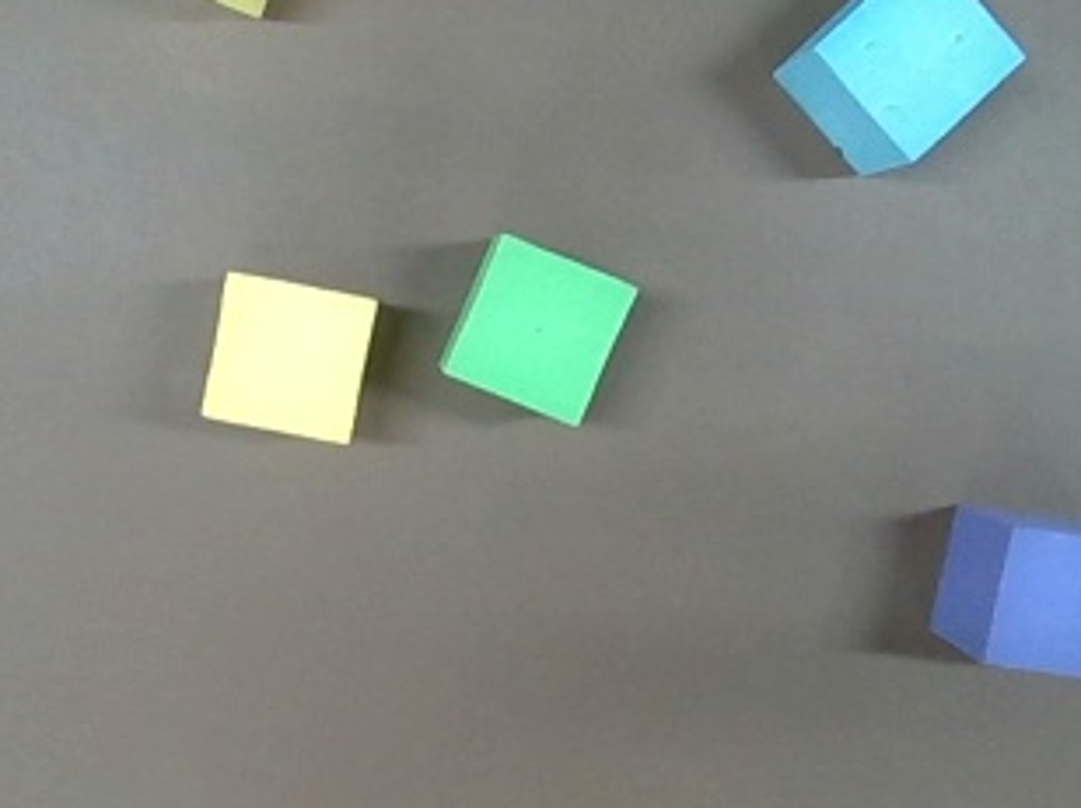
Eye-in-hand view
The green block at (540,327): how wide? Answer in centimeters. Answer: 6.0 centimeters.
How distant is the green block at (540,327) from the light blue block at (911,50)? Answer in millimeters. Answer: 182 millimeters.
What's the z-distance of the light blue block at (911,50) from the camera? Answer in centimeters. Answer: 53.5 centimeters.
